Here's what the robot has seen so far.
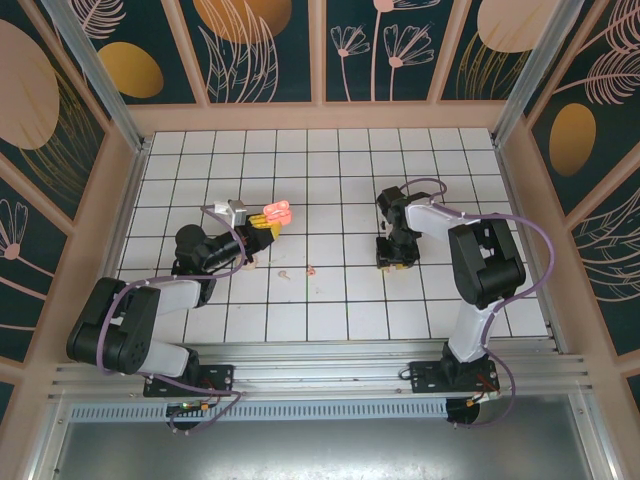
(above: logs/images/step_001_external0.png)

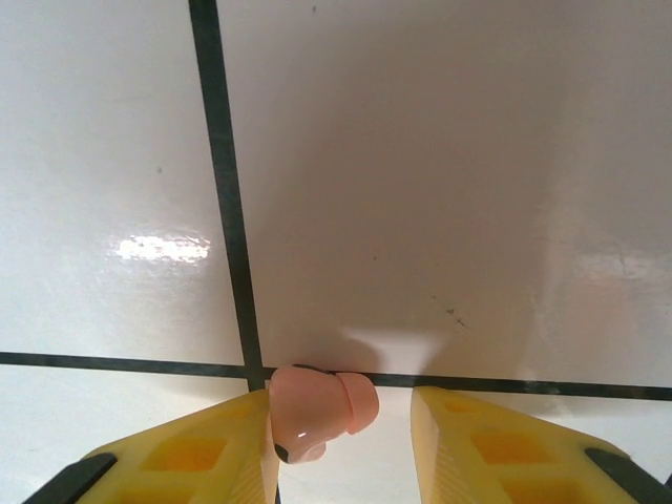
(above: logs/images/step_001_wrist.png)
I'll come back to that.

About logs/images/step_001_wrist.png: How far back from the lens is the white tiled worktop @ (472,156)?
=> Roughly 62 mm.
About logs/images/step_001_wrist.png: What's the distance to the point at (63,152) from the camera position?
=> Roughly 67 mm.
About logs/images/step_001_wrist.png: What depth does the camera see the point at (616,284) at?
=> Roughly 72 mm.
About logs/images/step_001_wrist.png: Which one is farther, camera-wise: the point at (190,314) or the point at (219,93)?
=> The point at (190,314).
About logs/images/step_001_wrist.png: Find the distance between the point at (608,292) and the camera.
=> Roughly 73 mm.
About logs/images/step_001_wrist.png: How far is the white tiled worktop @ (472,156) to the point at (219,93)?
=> Roughly 38 mm.
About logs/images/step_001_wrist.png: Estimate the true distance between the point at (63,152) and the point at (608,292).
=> Roughly 96 mm.
